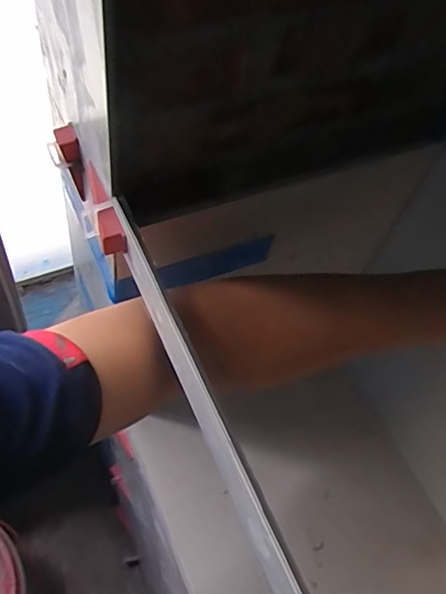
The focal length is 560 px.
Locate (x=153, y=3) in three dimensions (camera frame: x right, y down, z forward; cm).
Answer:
(-3.8, -16.3, 29.4)

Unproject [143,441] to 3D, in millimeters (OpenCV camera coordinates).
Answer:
(-101, 178, 695)

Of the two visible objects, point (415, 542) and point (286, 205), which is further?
point (415, 542)

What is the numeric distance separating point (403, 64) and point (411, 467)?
1.496 ft

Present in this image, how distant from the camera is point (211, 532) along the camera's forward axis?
66.4cm

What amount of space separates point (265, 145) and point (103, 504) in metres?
1.153

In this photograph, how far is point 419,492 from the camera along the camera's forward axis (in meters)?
0.685

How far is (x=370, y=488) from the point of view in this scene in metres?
0.690

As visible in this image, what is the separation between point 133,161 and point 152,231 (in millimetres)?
54

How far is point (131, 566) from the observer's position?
1.361 metres

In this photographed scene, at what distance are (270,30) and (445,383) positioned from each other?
0.463 m

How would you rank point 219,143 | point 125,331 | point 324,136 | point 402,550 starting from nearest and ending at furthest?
point 125,331, point 219,143, point 324,136, point 402,550

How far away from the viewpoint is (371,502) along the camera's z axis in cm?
68.7

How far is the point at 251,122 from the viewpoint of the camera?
429 millimetres

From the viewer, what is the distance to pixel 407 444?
0.688m

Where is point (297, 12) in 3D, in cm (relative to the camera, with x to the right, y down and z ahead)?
(4.9, -18.8, 36.0)

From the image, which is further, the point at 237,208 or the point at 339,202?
the point at 339,202

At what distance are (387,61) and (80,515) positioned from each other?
125.2cm

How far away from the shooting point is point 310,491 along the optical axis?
0.685 metres

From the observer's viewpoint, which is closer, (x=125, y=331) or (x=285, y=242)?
(x=125, y=331)

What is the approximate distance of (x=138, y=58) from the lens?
325mm

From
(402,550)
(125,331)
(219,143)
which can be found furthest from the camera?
(402,550)

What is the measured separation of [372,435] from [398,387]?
0.066 m
